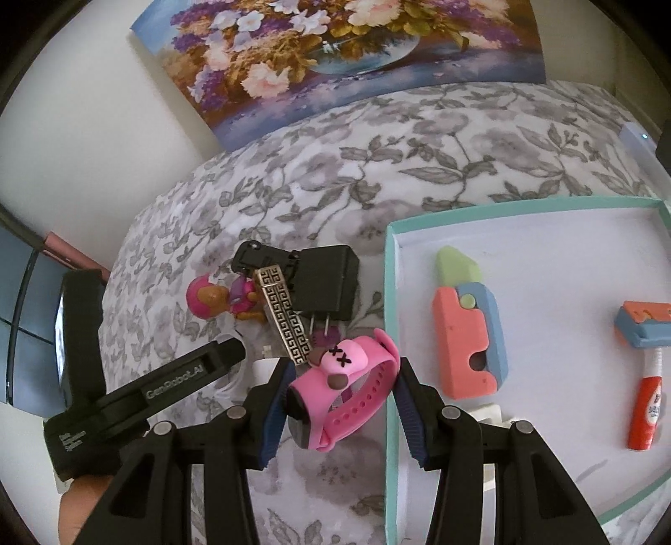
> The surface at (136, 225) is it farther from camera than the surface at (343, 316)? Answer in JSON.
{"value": true}
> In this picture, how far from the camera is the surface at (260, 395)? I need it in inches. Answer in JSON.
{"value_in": 3.3}
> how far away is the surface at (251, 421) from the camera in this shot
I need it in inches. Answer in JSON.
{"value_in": 2.8}
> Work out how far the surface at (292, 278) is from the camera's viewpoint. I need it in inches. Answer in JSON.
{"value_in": 8.4}
